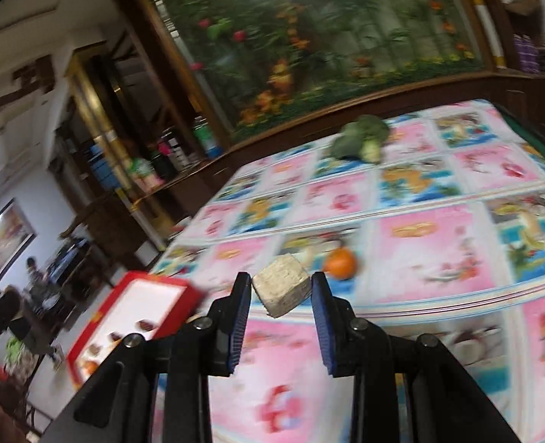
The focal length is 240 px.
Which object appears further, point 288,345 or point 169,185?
point 169,185

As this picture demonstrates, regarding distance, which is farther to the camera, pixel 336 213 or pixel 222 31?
pixel 222 31

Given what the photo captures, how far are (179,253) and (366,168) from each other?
1.378 feet

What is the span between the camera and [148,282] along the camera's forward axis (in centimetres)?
41.4

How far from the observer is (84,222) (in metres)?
1.000

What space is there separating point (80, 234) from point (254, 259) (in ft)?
16.864

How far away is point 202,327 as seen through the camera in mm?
76

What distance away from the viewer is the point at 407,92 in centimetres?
93.5

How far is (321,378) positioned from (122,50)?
14.040 ft

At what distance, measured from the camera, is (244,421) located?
150 mm

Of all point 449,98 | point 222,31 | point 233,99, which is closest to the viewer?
point 449,98

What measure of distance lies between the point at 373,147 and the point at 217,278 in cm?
35.5

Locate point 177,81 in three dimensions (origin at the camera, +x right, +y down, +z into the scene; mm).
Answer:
(-738, -1074, 1491)

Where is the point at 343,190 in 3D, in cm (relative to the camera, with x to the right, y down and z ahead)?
(12.0, -5.2, 38.5)

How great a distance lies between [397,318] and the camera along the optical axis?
17.2 cm

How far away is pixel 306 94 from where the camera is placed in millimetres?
1247

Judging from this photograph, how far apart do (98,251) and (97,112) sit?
242.5cm

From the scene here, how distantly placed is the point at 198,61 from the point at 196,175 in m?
0.817

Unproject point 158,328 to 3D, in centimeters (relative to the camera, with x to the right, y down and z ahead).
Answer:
(-14.4, 13.4, 24.9)

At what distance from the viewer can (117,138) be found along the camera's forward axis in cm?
177.2

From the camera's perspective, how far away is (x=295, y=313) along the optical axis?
23.4cm

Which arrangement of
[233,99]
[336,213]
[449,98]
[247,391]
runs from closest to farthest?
[247,391], [336,213], [449,98], [233,99]

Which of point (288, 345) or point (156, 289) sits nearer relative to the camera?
point (288, 345)
